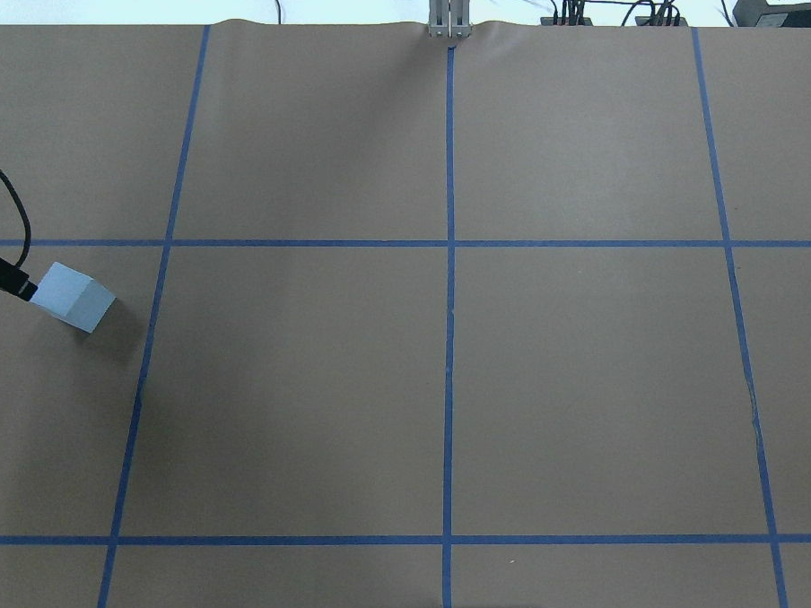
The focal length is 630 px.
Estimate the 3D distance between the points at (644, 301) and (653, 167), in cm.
22.1
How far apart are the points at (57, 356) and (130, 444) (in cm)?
16.2
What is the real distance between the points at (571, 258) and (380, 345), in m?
0.297
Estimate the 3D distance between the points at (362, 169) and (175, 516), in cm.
53.5
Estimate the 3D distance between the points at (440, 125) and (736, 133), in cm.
45.8
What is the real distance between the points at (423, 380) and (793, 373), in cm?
49.0
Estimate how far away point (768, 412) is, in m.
0.816
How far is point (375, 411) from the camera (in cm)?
81.3
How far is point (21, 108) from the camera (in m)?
0.974
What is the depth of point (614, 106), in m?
0.987
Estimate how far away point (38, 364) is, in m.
0.825
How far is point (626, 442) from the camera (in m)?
0.803
